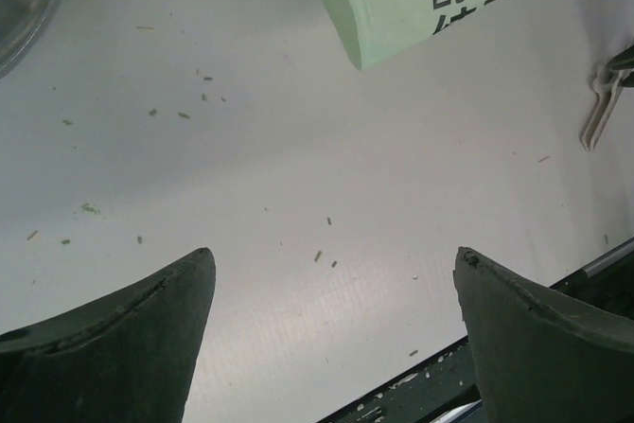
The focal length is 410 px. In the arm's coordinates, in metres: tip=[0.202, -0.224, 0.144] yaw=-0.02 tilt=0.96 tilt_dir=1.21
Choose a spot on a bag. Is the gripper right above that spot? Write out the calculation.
Bag: pixel (390, 12)
Spot straight below the gripper: (247, 235)
Offset right in the image ~ 0.050 m
Offset up in the image ~ 0.116 m
Image right, in the arm's axes = (cos(yaw), sin(yaw)) = (cos(-0.02), sin(-0.02)) = (1.000, -0.020)
Image up, in the arm's axes = (-sin(yaw), cos(yaw)) = (0.020, 1.000)
Move = offset right * image right + offset up * image up = 0.050 * (1.000, -0.020) + 0.116 * (0.020, 1.000) = (0.052, 0.115) m
Target = tip + move = (0.202, -0.224) + (0.052, 0.115) = (0.254, -0.109) m
Length of the move = sqrt(0.052**2 + 0.115**2) = 0.126 m
Lined up (within 0.02 m)? 0.126 >= 0.02, so no
